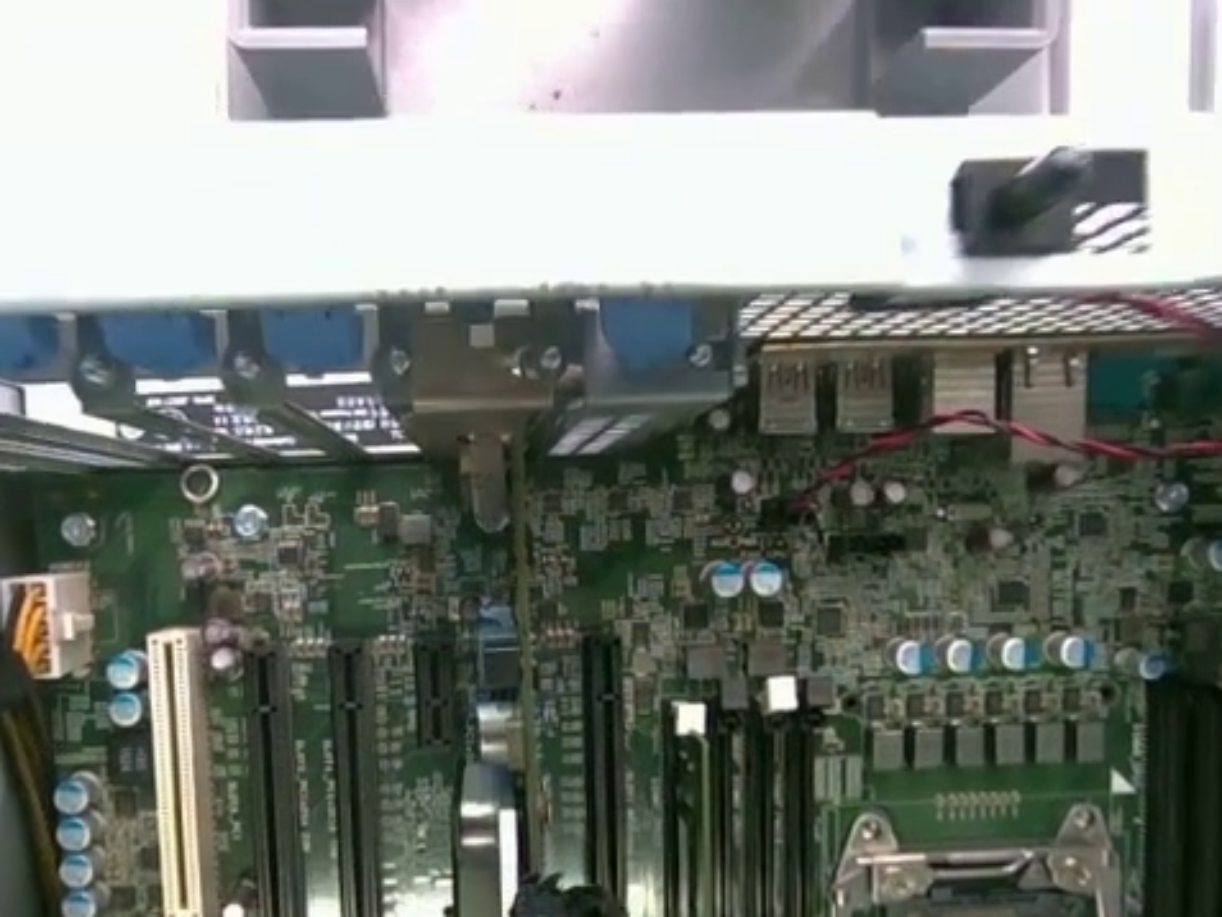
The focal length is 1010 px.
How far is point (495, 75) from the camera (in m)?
0.255
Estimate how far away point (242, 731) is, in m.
0.248
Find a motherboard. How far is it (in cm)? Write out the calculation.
Position in the image: (821, 718)
Endpoints: (55, 726), (1148, 726)
Apparent size = 1148 - 55 = 1093 px
Actual size ~ 27.5 cm
Depth = focal length * actual size / apparent size = 1010 * 27.5 / 1093 = 25.4 cm
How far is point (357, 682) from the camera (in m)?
0.247
